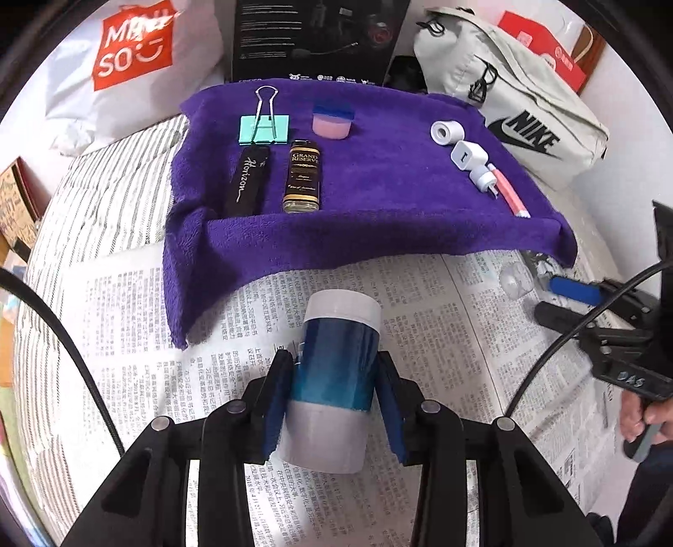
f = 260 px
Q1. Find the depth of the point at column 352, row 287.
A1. roughly 0.149 m

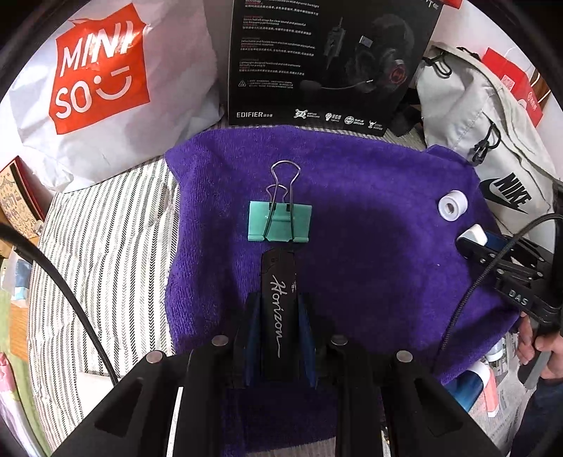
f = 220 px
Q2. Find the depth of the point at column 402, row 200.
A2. roughly 0.188 m

